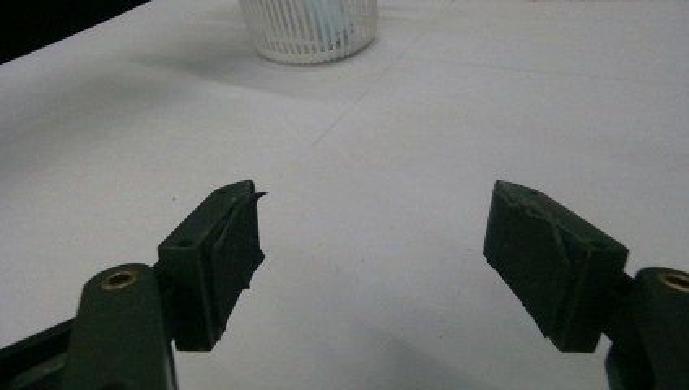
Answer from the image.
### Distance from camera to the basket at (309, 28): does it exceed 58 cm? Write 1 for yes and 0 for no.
0

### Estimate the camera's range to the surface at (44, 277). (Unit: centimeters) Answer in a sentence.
The range from the camera to the surface at (44, 277) is 18.2 cm.

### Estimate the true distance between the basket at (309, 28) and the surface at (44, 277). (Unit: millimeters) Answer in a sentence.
As the crow flies, the basket at (309, 28) to the surface at (44, 277) is 245 mm.

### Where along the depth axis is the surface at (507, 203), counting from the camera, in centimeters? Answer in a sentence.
Seen from the camera, the surface at (507, 203) lies at a depth of 9.2 cm.

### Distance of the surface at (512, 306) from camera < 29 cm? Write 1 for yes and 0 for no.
1

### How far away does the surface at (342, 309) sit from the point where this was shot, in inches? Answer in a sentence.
The surface at (342, 309) has a depth from the camera of 5.8 in.

